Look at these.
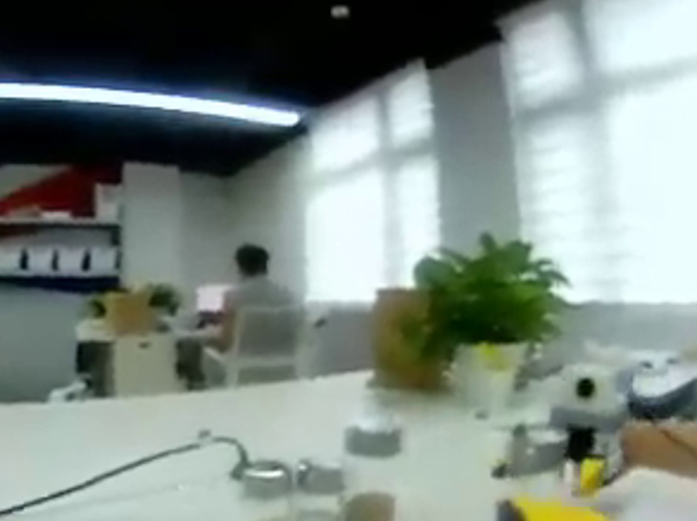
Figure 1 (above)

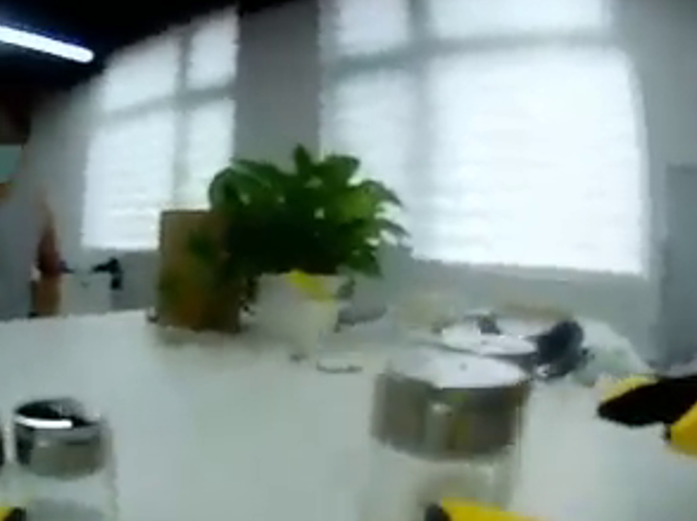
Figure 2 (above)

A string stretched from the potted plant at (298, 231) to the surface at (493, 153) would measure one hundred seventy-four centimetres.
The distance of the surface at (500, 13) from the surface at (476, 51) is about twenty-six centimetres.
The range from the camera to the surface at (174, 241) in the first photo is five hundred twenty-six centimetres.
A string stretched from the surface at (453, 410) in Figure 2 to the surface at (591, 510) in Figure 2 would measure twenty-four centimetres.
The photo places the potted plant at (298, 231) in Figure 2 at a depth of eighty-eight centimetres.
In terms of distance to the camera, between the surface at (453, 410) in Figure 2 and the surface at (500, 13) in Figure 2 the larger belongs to the surface at (500, 13) in Figure 2.
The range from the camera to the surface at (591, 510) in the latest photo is twenty-nine centimetres.
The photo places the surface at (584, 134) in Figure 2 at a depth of two hundred thirteen centimetres.
